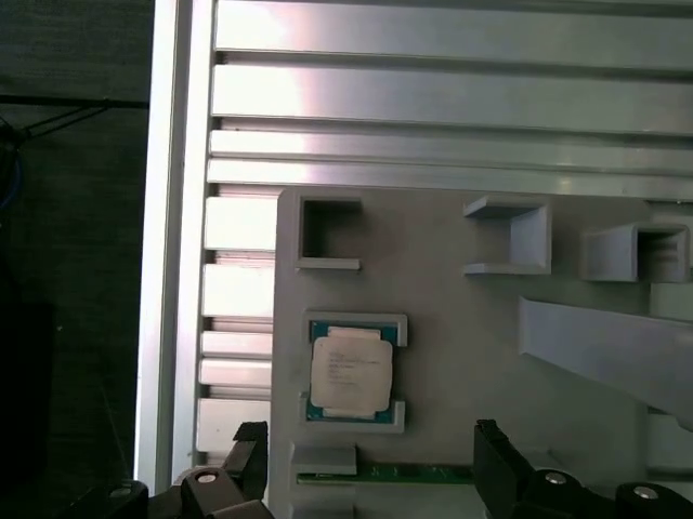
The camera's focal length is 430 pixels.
The photo places the spot at pixel [613, 439] at a depth of 24.6 centimetres.
The spot at pixel [615, 94] has a depth from the camera of 25.5 centimetres.
Behind the spot at pixel [208, 471], at a greater camera distance, sits the spot at pixel [218, 47], by 15.2 centimetres.
The depth of the spot at pixel [617, 351] is 15.6 centimetres.
From the viewpoint of this photo, the spot at pixel [405, 111] is 25.5 centimetres away.
